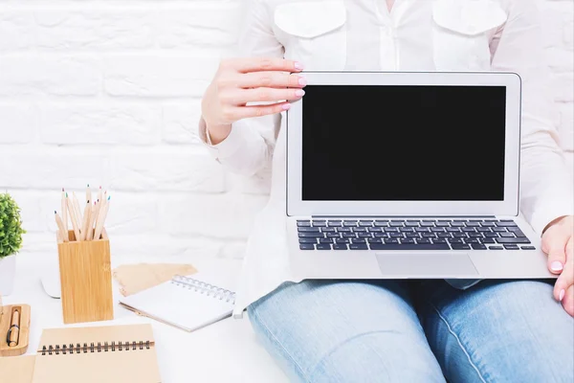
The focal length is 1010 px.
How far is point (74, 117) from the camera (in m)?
1.51
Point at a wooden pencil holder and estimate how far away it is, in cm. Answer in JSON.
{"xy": [85, 280], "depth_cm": 124.4}
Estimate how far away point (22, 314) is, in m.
1.25
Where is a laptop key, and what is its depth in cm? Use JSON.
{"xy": [409, 246], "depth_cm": 118.2}
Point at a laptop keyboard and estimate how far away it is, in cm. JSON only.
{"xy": [411, 235], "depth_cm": 121.3}
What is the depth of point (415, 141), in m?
1.25
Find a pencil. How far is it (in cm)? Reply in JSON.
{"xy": [73, 217], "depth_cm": 126.0}
